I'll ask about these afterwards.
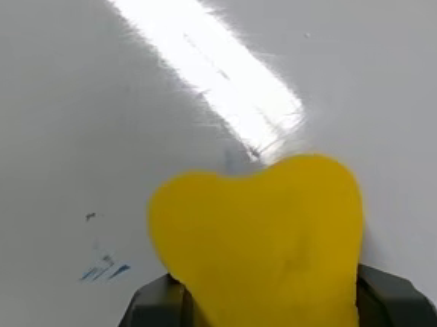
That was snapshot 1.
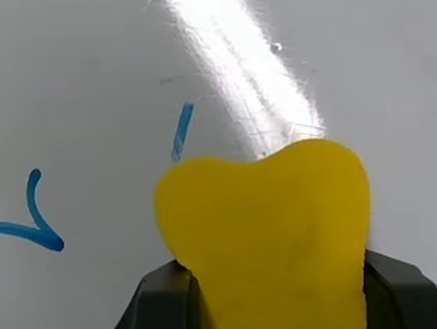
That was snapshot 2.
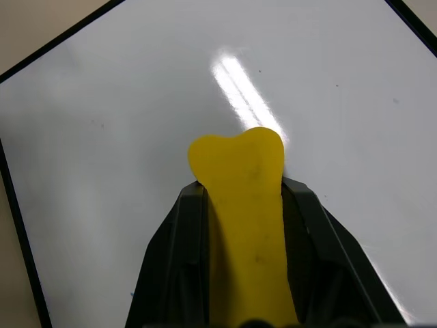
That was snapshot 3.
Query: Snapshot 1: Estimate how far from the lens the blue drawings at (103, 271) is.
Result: About 0.112 meters
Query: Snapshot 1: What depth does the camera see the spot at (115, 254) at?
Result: About 0.112 meters
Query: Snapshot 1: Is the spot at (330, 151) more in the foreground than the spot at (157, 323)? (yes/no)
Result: No
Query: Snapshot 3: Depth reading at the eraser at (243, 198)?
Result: About 0.089 meters
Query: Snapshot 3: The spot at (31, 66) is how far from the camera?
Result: About 0.149 meters
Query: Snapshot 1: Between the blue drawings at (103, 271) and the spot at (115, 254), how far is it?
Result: About 0.004 meters
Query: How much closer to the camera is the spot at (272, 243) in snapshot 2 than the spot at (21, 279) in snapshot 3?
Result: 0.038 meters
